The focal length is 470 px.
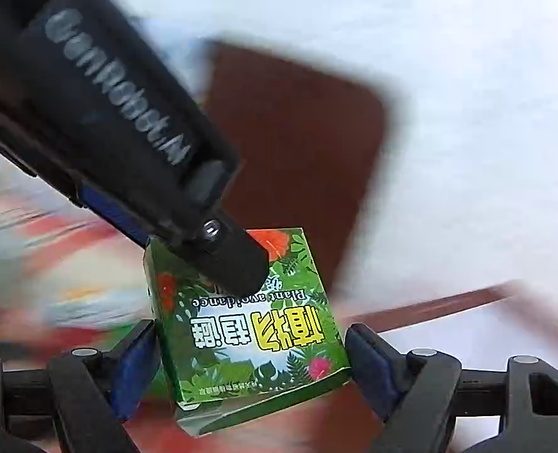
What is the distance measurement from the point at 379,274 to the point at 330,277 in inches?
1.93

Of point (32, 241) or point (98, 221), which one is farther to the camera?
point (98, 221)

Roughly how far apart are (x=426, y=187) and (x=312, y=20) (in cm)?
19.3

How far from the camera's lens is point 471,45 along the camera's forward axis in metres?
0.388

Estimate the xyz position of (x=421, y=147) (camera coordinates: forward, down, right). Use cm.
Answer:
(42.2, -7.4, 13.5)

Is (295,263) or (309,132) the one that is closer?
(295,263)

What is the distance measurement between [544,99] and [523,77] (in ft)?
0.098

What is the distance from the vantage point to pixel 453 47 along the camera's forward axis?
0.392 metres

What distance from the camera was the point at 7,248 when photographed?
34.6 cm

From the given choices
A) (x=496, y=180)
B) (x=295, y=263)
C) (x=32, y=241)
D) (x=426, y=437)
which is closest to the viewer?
(x=426, y=437)

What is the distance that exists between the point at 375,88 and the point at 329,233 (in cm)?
14.4

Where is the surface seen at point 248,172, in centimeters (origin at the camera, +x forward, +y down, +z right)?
(43.7, -5.1, -2.8)

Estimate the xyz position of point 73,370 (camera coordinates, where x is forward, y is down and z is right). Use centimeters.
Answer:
(8.2, 2.9, -4.0)

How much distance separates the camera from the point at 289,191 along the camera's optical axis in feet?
1.425

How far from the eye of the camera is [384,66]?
1.343 ft

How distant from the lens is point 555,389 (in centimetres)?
7.5

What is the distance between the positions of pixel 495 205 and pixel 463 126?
8.3 cm

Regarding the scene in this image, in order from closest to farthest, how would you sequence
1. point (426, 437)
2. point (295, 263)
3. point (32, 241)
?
point (426, 437)
point (295, 263)
point (32, 241)

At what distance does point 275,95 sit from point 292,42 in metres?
0.057

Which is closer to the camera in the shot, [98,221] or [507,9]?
[507,9]

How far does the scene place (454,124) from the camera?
0.410m

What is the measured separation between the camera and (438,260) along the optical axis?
445 mm

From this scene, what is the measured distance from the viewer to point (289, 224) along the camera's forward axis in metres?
0.441
